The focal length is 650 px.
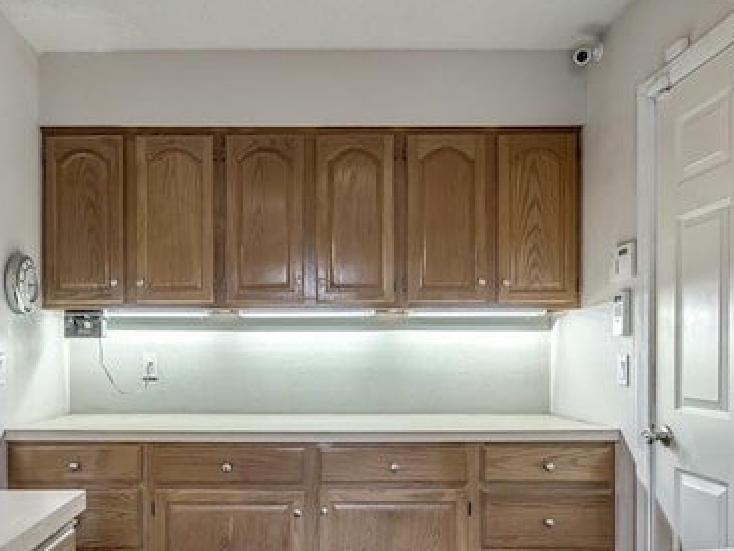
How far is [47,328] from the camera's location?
272 cm

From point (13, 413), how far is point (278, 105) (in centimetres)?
170

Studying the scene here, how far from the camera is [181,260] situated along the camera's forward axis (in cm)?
275

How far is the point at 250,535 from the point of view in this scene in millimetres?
2347

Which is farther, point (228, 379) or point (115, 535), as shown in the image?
point (228, 379)

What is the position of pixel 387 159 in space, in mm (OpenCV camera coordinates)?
(70, -485, 2919)

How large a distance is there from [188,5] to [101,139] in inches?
27.0

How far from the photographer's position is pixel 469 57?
3.04 metres

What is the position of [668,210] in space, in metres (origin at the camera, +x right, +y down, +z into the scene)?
(0.98, -0.20, 2.35)

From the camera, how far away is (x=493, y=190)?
2.96 metres

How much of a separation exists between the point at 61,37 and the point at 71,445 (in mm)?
1698

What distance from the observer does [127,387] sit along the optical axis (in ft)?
9.63

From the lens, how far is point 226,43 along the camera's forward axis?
286 centimetres

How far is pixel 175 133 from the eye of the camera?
9.30 ft

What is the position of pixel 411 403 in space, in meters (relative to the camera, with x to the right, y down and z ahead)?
(0.20, 0.62, 3.10)

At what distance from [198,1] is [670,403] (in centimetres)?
221

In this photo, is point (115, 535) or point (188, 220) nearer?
point (115, 535)

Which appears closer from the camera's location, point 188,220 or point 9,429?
point 9,429

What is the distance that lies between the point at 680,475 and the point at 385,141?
5.63 feet

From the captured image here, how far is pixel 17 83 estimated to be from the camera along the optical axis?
2582 mm

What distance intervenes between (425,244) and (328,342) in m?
0.65
